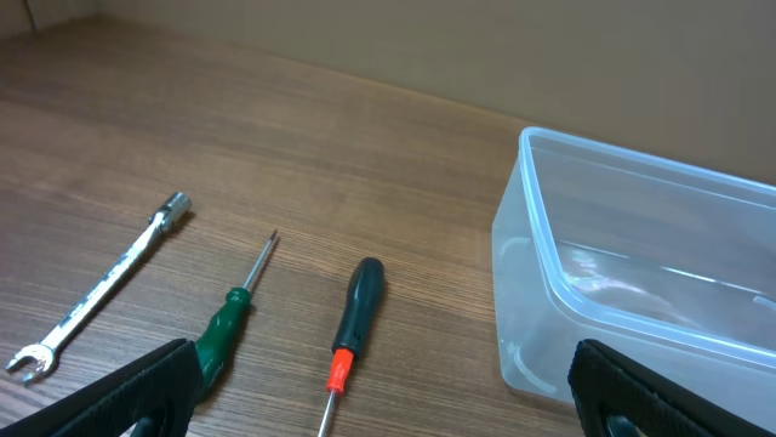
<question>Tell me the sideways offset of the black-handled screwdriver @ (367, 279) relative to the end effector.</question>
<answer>left by 1.4 cm</answer>
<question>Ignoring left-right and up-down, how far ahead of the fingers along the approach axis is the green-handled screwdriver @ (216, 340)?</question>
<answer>~9.7 cm</answer>
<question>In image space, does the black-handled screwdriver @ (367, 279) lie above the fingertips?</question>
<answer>yes</answer>
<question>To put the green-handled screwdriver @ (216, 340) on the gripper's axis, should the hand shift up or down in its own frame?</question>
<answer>down</answer>
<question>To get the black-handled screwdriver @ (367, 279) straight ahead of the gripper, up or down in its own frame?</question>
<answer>down</answer>
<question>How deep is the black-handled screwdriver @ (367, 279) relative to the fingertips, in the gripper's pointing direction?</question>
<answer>~15.3 cm</answer>
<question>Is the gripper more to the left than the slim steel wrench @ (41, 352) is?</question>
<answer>no</answer>
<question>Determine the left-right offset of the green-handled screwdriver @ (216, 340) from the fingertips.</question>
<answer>left by 9.6 cm</answer>
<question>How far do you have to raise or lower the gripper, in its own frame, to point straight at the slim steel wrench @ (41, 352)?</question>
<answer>down by 8.1 cm</answer>
